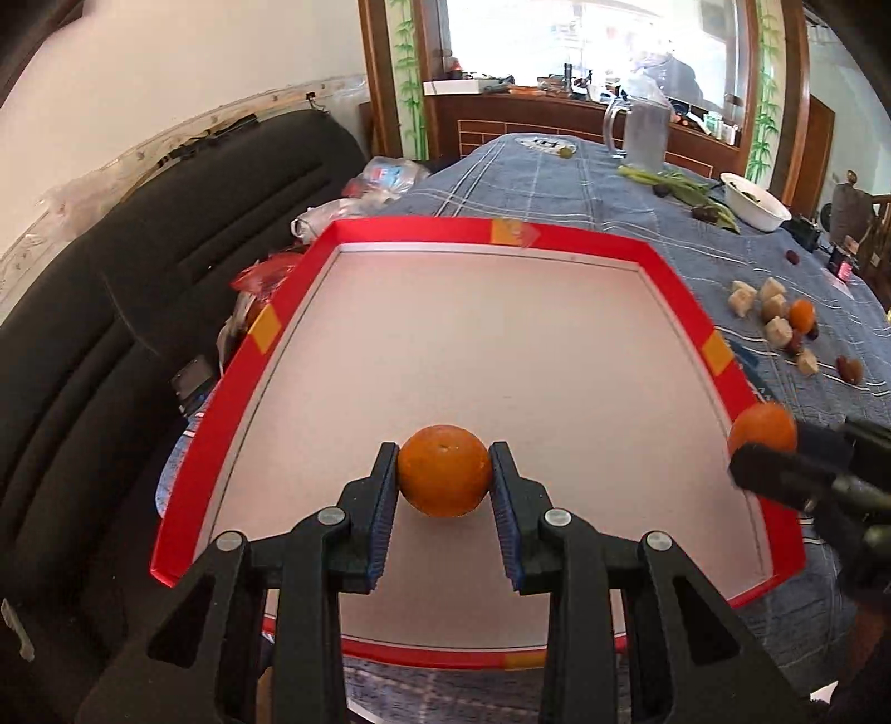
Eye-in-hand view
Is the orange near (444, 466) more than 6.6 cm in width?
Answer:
Nope.
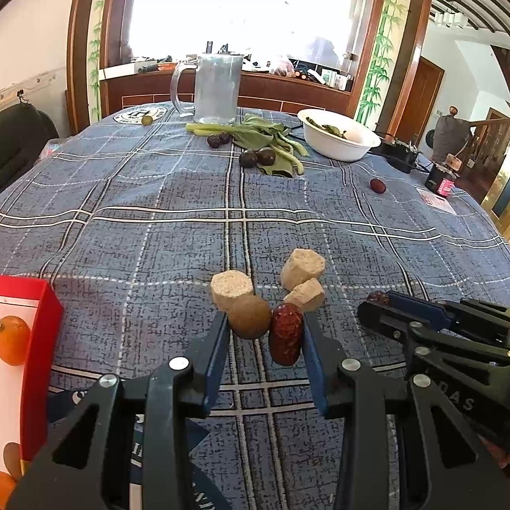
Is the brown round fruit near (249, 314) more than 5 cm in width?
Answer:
Nope.
